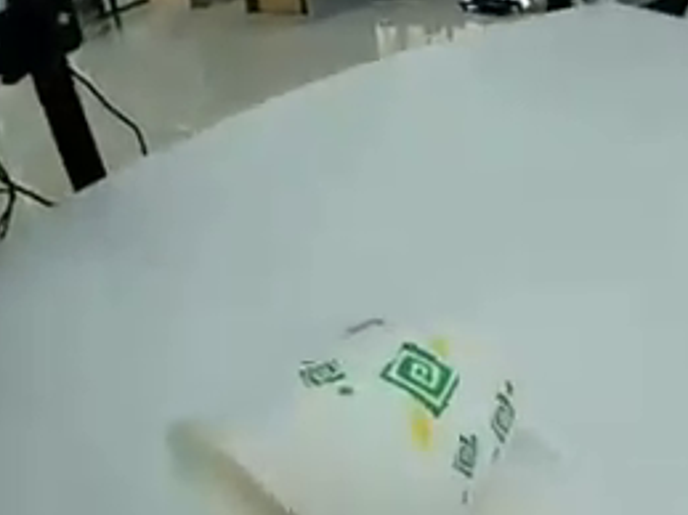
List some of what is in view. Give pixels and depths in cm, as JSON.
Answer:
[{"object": "tipped paper cup", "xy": [365, 463], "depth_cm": 10.6}]

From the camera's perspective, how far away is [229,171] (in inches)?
14.91

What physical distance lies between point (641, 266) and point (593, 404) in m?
0.090

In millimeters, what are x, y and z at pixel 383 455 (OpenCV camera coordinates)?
(8, 40, 109)

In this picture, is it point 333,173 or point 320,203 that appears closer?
point 320,203

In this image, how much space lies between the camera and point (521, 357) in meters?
0.200

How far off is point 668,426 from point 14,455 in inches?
10.21

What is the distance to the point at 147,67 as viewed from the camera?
385.5 centimetres

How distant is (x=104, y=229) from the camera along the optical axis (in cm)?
34.6

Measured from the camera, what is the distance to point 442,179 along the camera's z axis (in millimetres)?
323

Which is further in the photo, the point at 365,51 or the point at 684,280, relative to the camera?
the point at 365,51

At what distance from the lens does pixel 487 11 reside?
12.137 feet

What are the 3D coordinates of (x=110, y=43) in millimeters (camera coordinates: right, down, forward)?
(-2309, -2109, 4828)

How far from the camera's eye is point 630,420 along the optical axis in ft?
0.548

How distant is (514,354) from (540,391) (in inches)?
0.81

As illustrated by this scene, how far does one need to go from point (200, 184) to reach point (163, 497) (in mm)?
239

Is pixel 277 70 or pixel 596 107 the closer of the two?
pixel 596 107

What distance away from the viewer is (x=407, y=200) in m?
0.307
